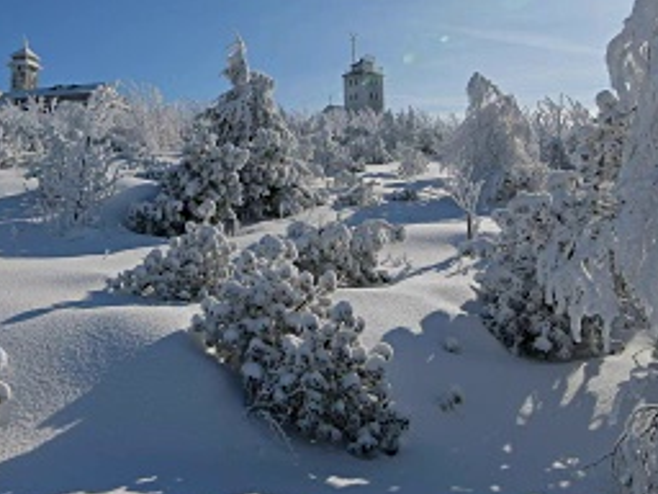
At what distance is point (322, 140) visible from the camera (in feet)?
80.7

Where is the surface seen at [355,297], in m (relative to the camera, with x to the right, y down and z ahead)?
(0.23, 0.51, 7.48)

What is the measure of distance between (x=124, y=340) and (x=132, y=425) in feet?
3.01

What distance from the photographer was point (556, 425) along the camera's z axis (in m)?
6.28

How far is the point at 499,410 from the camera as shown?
635 cm

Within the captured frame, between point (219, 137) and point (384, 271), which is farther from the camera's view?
point (219, 137)

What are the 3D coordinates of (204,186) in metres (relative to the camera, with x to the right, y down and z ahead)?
(-2.36, -1.13, 12.13)

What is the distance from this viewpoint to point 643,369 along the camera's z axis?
23.0 ft

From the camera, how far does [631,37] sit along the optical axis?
4238 millimetres

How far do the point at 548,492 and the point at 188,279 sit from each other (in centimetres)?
368

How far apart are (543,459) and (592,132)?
3034 mm

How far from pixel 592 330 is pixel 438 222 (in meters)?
6.92

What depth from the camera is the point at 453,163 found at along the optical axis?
60.6 ft

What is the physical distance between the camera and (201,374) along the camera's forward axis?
17.2ft

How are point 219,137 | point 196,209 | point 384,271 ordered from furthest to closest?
point 219,137, point 196,209, point 384,271

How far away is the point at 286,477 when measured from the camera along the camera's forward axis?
4.49m

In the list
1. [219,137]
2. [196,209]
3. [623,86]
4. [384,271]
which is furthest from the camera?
[219,137]

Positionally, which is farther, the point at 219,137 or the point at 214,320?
the point at 219,137

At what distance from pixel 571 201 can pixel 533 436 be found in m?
1.97

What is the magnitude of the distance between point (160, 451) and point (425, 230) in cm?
861

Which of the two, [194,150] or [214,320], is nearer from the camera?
[214,320]

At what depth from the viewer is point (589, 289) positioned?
4523 millimetres

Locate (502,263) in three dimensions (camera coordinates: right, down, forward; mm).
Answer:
(1790, 135, 7690)
